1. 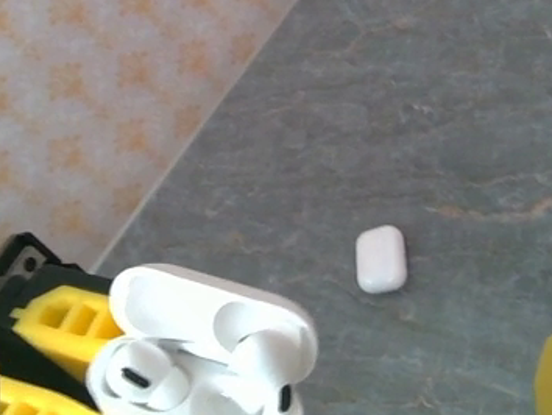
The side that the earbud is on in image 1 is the left.
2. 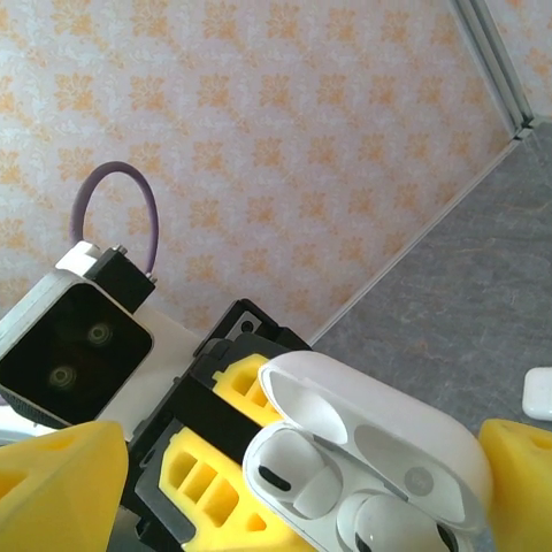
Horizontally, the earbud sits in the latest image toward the right.
